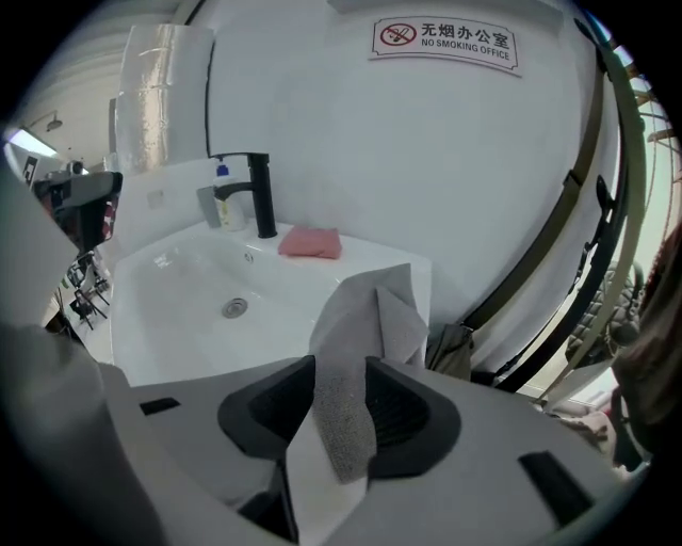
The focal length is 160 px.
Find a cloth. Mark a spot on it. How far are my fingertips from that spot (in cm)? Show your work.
Where the fingertips would meet: at (332, 351), depth: about 10.7 cm
Cloth: at (302, 241), depth: about 29.3 cm
Forward = object depth - fingertip depth = 29.3 - 10.7 = 18.6 cm
Right of the fingertips: about -6.8 cm
Down from the fingertips: about -11.8 cm
Straight-line distance = sqrt(forward^2 + right^2 + down^2) = sqrt(18.6^2 + (-6.8)^2 + (-11.8)^2) = 23.1 cm
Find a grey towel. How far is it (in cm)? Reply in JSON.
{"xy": [370, 317], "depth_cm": 16.6}
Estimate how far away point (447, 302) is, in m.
0.305
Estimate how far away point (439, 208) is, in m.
0.240
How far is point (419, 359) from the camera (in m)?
0.133
